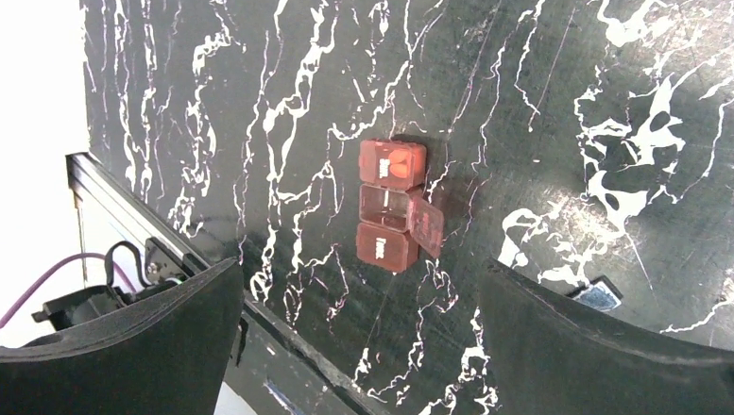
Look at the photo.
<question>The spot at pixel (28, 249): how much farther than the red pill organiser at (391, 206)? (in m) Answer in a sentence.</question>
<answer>Subtracting the depth of the red pill organiser at (391, 206) from that of the spot at pixel (28, 249) gives 0.355 meters.</answer>
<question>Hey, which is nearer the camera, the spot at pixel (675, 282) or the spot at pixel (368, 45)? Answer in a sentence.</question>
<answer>Between the spot at pixel (675, 282) and the spot at pixel (368, 45), the one more in the foreground is the spot at pixel (675, 282).</answer>
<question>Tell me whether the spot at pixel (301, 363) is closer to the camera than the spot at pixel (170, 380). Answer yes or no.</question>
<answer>No.</answer>
